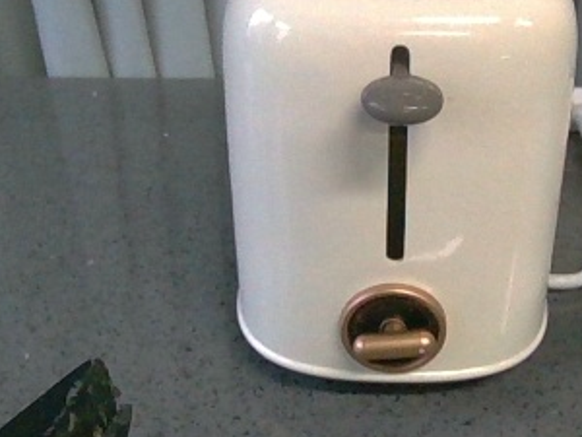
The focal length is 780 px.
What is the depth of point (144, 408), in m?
0.31
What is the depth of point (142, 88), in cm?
62.6
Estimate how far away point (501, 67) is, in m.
0.24
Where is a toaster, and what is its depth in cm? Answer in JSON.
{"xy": [398, 90], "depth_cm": 22.4}
